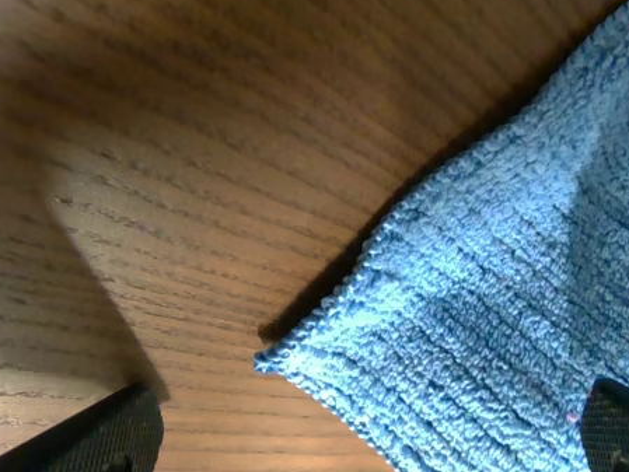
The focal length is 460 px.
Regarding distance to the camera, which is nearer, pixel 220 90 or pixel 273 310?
pixel 220 90

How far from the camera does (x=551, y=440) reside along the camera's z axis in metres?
0.095

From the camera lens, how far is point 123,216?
0.073 metres

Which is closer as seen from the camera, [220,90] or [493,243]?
[220,90]

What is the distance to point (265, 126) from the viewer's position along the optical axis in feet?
0.235

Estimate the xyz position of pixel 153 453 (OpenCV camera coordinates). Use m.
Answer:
(-0.033, 0.045, 0.097)

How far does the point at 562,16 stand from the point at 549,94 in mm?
13

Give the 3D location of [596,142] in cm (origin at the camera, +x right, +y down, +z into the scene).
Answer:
(6.0, -2.0, 9.1)

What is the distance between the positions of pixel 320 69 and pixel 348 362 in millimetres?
65

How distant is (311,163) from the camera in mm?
78

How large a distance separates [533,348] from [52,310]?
9.6 centimetres

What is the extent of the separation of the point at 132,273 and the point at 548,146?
82mm

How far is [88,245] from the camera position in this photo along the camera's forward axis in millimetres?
75

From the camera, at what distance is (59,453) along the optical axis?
70 millimetres

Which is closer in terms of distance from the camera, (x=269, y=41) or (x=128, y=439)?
(x=269, y=41)

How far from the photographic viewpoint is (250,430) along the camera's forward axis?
0.410 feet

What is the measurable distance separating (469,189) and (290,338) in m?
0.048

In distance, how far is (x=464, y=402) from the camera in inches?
3.90

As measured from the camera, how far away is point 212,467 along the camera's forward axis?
0.130 m

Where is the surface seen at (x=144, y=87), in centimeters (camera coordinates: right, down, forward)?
(-2.2, -2.0, 6.3)
